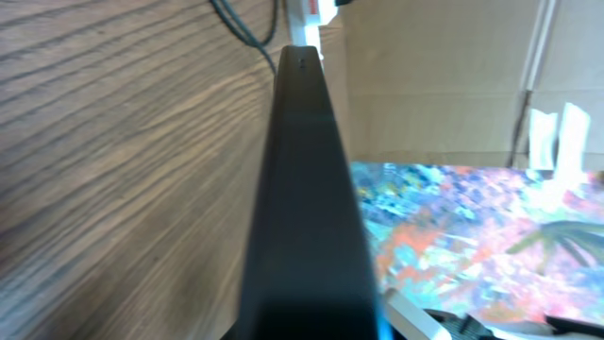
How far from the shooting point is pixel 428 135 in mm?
846

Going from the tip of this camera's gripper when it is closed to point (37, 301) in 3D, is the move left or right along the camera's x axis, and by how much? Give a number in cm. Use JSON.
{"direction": "left", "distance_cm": 12.0}

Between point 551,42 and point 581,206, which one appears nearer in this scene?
point 551,42

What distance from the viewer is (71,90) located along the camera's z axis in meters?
0.149

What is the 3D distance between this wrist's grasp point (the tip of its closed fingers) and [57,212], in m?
0.128

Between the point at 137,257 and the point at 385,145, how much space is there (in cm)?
79.3

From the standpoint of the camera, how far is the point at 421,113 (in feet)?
2.698

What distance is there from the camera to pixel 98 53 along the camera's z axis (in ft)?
0.530

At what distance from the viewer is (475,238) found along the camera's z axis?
99.2 centimetres

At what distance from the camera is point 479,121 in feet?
2.598

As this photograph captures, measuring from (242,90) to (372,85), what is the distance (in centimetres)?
58.9

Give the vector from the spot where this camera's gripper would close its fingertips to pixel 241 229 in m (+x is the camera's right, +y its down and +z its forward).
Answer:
(-0.062, 0.027, 0.219)

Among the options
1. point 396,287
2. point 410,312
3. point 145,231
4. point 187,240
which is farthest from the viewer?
point 396,287

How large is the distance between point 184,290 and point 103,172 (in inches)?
4.53

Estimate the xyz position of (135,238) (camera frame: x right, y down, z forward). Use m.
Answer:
(-0.104, 0.042, 0.190)

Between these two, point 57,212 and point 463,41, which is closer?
point 57,212

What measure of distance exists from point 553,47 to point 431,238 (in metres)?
0.628

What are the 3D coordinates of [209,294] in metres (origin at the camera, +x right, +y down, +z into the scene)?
(-0.081, 0.107, 0.266)

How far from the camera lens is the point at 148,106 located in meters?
0.195

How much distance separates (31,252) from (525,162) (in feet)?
3.240

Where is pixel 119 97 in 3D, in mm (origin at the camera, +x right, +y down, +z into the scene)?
(-105, -42, 175)

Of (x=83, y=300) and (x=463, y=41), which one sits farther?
(x=463, y=41)

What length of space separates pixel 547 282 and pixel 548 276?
0.095 ft

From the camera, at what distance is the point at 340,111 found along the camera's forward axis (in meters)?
0.760

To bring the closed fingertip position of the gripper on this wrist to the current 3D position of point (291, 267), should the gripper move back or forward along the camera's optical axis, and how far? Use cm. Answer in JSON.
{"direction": "back", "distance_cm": 5.3}

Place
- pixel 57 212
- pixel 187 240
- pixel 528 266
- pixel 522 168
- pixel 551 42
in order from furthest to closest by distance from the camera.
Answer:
pixel 528 266
pixel 522 168
pixel 551 42
pixel 187 240
pixel 57 212

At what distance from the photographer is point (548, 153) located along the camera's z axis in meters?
0.784
